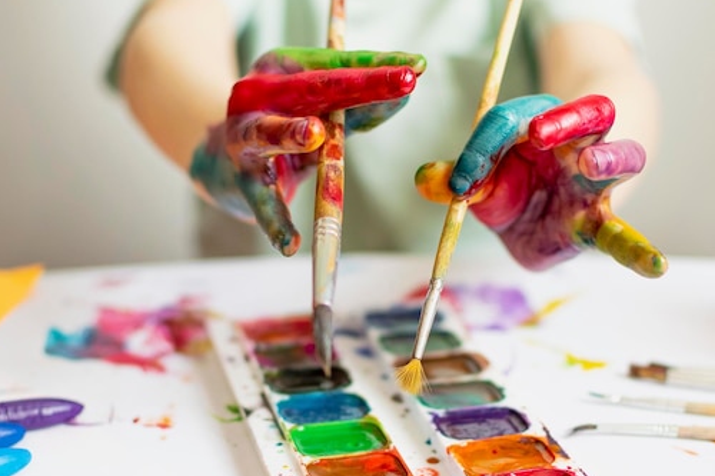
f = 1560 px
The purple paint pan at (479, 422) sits 57.1 centimetres from the camera.
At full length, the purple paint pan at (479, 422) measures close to 3.4 centimetres.
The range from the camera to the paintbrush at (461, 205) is 55.7 centimetres.
